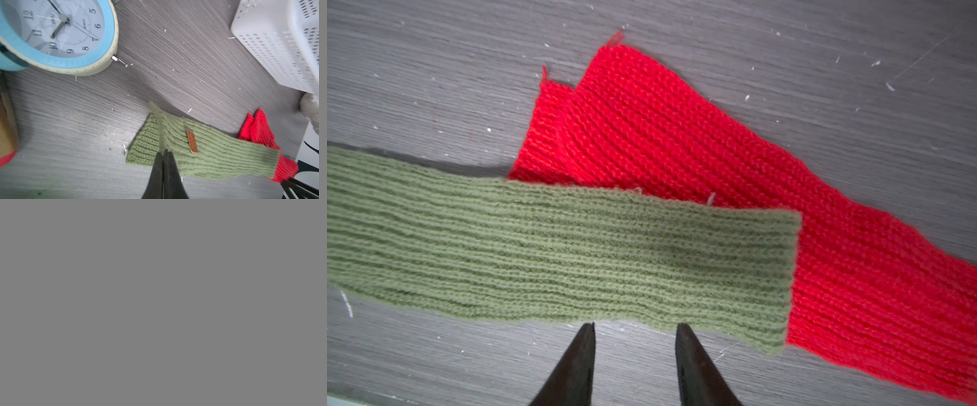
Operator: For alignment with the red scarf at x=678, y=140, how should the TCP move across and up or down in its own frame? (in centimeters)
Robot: right by 2.1 centimetres / up by 5.6 centimetres
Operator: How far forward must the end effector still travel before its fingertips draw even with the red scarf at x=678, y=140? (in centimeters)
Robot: ~8.5 centimetres
